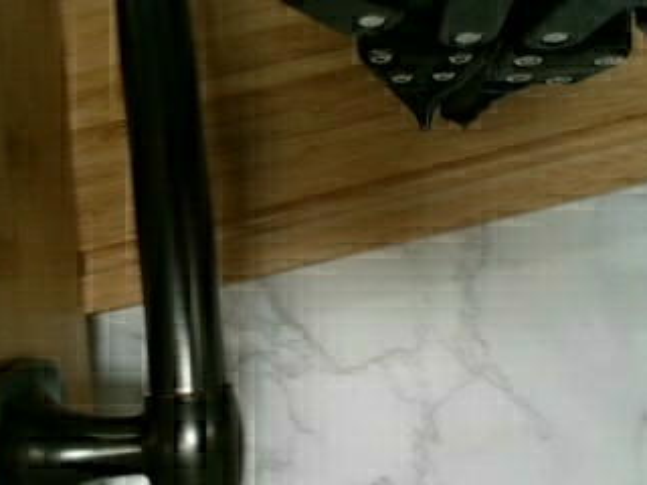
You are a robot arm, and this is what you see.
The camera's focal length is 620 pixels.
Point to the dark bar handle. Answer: [170, 203]
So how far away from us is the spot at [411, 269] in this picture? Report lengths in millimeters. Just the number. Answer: 251
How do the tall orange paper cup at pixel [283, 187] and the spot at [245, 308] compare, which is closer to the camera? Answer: Not in the image.
